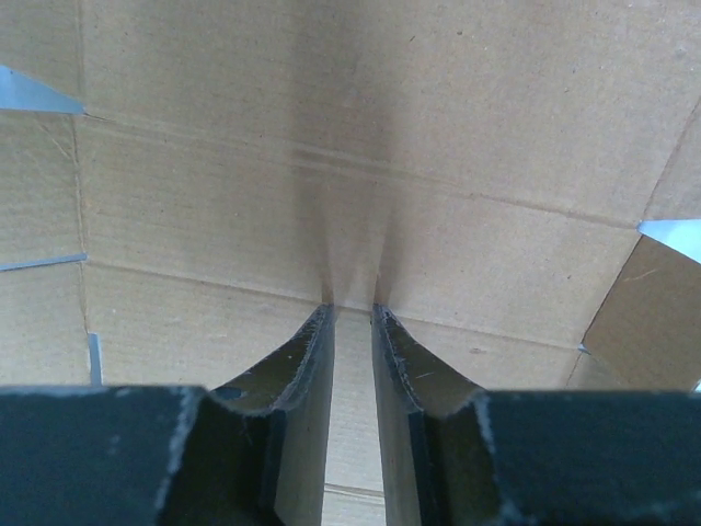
how far apart the surface at (x=381, y=184) and the cardboard at (x=383, y=132)
about 1.6 cm
how far apart the surface at (x=648, y=357) and the surface at (x=113, y=358)
about 19.6 cm
how far apart the surface at (x=205, y=509) and the surface at (x=470, y=243)
about 12.4 cm
how far apart the surface at (x=289, y=93) and the surface at (x=416, y=271)
about 7.1 cm
Report the depth value at the surface at (x=289, y=93).
about 13.2 cm
depth check: the cardboard at (x=383, y=132) vs the surface at (x=205, y=509), which is farther
the cardboard at (x=383, y=132)
the depth at the surface at (x=416, y=271)?
about 15.2 cm
